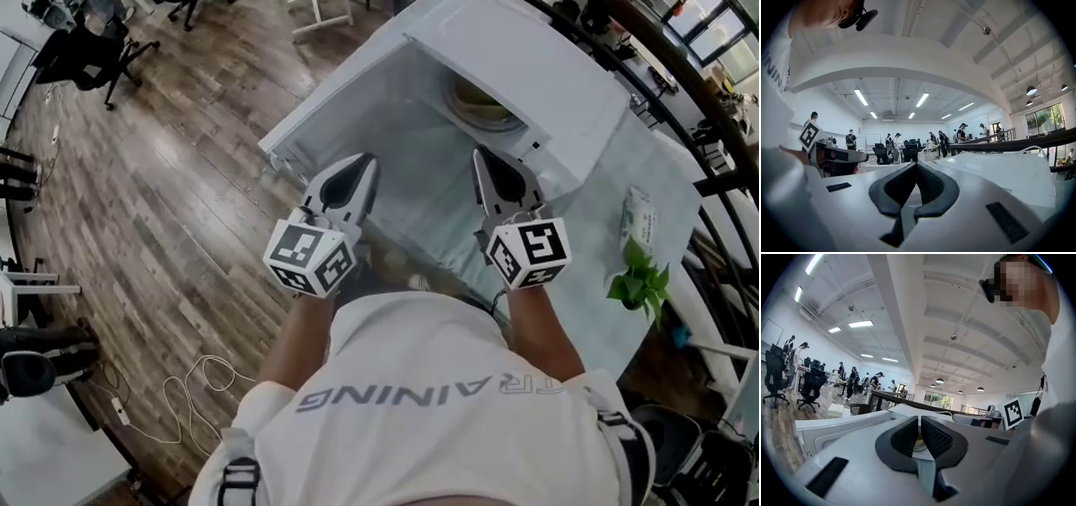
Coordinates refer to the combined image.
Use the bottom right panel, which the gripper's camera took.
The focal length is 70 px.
> Pick the nearer of point (932, 348) and point (939, 401).
Point (932, 348).
> Pick the nearer of point (979, 379) and point (897, 348).
Point (897, 348).
> Pick the nearer of point (925, 389) and point (893, 339).
Point (893, 339).
